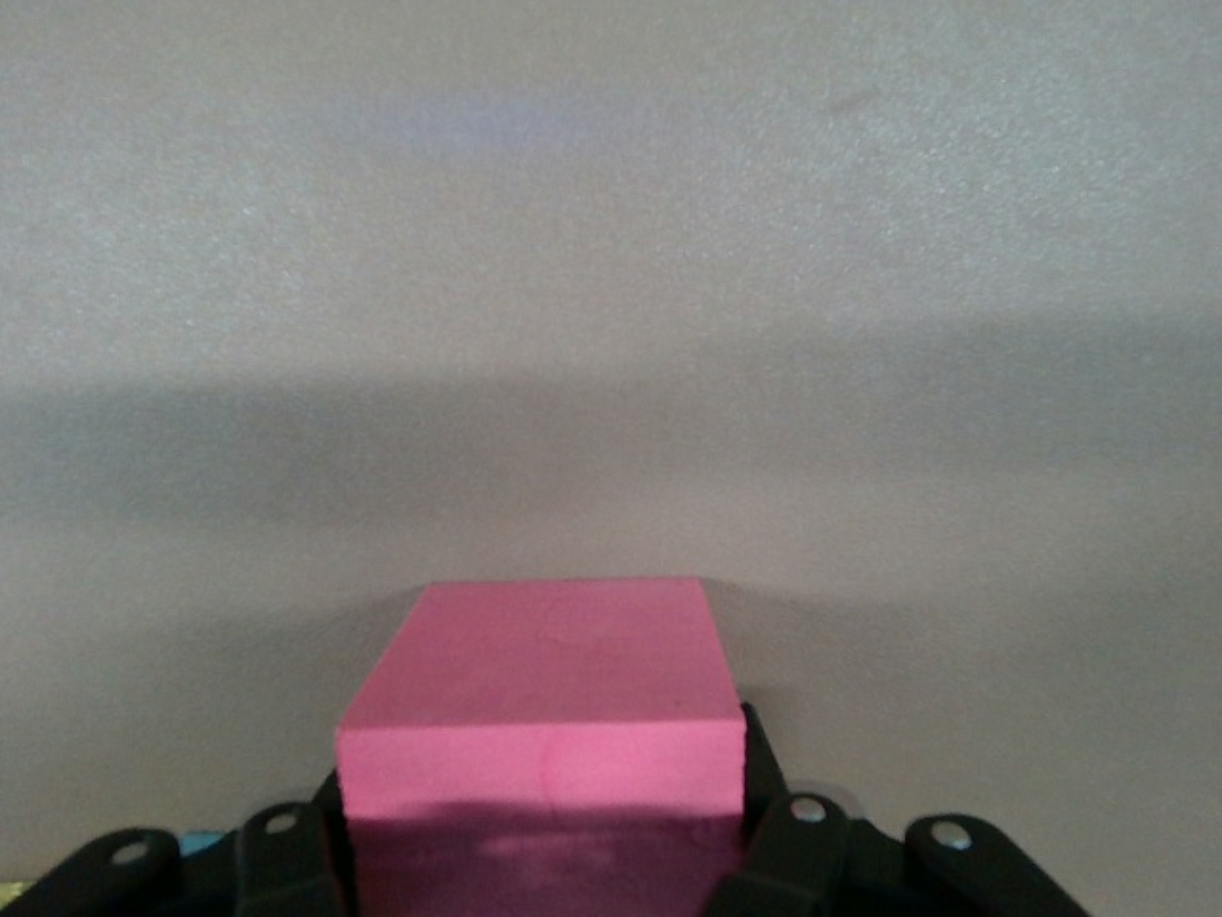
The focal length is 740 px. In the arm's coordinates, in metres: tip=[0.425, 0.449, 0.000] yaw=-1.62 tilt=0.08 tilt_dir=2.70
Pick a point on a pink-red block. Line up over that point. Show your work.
Pink-red block: at (539, 736)
Spot straight below the gripper: (566, 730)
Gap right in the picture ≈ 0.001 m
Gap up in the picture ≈ 0.030 m
Picture right, in the arm's axes = (cos(yaw), sin(yaw)) = (cos(-1.62), sin(-1.62)) = (-0.049, -0.999)
Picture up, in the arm's axes = (-sin(yaw), cos(yaw)) = (0.999, -0.049)
Move = gap right * picture right + gap up * picture up = 0.001 * (-0.049, -0.999) + 0.030 * (0.999, -0.049) = (0.030, -0.002) m
New position = tip + move = (0.425, 0.449) + (0.030, -0.002) = (0.455, 0.447) m
Distance to move = sqrt(0.030^2 + (-0.002)^2) = 0.030 m
Lined up before moving (within 0.02 m)? 0.030 >= 0.02, so no
